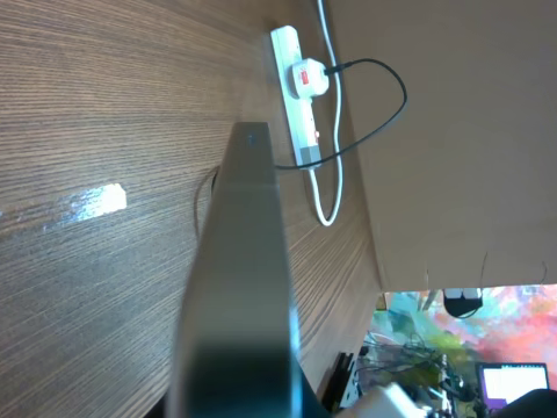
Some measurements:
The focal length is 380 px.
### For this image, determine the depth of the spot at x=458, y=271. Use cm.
89.7 cm

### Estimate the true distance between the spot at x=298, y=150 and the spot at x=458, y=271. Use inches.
22.0 in

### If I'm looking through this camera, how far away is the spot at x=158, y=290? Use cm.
27.2 cm

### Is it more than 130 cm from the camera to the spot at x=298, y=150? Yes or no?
no

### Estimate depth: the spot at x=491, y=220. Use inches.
33.3 in

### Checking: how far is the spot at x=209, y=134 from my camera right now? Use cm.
36.1 cm

